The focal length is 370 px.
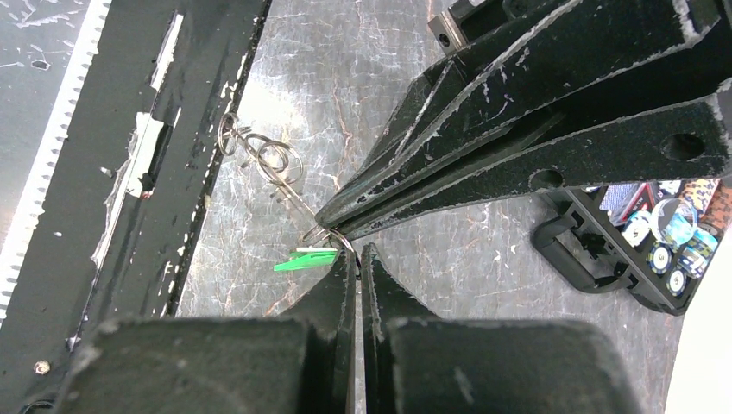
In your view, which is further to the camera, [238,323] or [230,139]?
[230,139]

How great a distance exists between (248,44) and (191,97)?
73 millimetres

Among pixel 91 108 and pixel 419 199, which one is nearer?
pixel 419 199

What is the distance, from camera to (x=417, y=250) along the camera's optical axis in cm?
41.6

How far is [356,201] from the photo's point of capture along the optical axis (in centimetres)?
13.2

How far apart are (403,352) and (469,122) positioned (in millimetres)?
89

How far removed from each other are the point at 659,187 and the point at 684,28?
47.7 centimetres

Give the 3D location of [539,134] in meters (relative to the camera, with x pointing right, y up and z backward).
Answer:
(0.050, 0.021, -0.105)

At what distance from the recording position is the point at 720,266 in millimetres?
571

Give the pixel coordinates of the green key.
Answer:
[304,259]

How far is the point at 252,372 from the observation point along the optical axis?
31mm

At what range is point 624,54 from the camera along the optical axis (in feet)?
0.270

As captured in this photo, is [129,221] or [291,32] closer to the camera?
[129,221]

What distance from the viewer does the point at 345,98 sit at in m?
0.384

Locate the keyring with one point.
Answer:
[263, 159]

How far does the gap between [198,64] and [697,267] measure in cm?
62.3

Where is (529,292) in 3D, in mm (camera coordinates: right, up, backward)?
(209, -107, -469)

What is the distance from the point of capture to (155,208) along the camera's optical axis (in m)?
0.330

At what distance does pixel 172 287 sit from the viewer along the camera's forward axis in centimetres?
33.6
